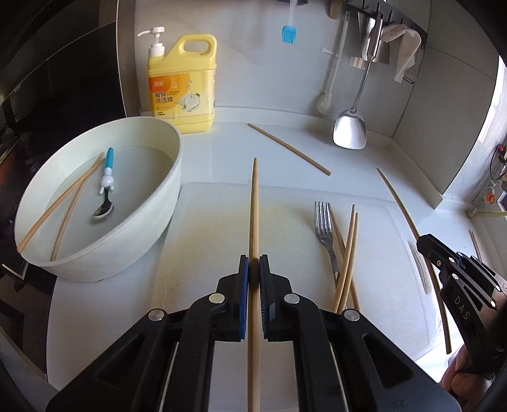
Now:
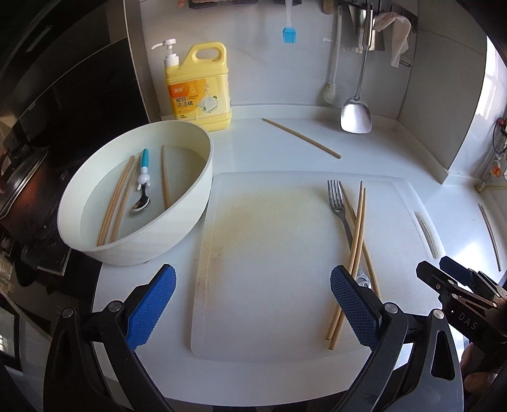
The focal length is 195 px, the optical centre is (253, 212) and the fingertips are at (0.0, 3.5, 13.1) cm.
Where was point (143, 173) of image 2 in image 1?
[106, 175]
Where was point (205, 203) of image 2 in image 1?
[169, 216]
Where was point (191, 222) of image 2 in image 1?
[150, 240]
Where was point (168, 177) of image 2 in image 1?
[134, 182]
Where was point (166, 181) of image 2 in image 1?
[131, 185]
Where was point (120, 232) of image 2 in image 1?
[75, 244]
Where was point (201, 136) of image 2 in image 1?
[173, 137]
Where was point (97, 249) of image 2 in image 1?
[49, 264]
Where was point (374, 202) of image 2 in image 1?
[365, 228]
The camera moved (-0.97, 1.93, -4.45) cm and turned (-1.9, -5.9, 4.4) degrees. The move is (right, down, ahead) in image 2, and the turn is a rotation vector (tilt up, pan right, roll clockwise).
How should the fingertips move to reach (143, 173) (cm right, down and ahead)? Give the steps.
Match in image 1: (106, 175)
Lens distortion: too large to triangulate
Depth ≈ 28.6 cm
Right of the camera ≈ -18.7 cm
Down from the camera ≈ -6.5 cm
From the fingertips = (right, down, depth) − fingertips = (-18.7, -6.5, 28.6) − (0.0, 3.5, 13.1) = (-18.7, -10.0, 15.5) cm
If I closed now, would that point be between the fingertips? no
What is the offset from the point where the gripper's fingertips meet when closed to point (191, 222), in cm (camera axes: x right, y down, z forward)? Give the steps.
Match in image 1: (150, 240)
Lens distortion: too large to triangulate
Depth ≈ 24.1 cm
Right of the camera ≈ -8.0 cm
Down from the camera ≈ 1.4 cm
From the fingertips = (right, down, depth) − fingertips = (-8.0, 1.4, 24.1) − (0.0, 3.5, 13.1) = (-8.0, -2.1, 11.0) cm
If I closed now, would that point be between the fingertips? no
